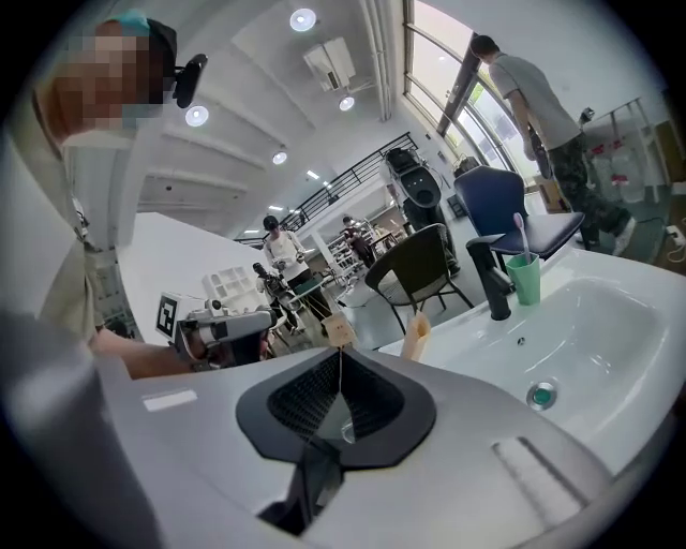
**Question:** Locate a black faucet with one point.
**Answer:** column 491, row 277

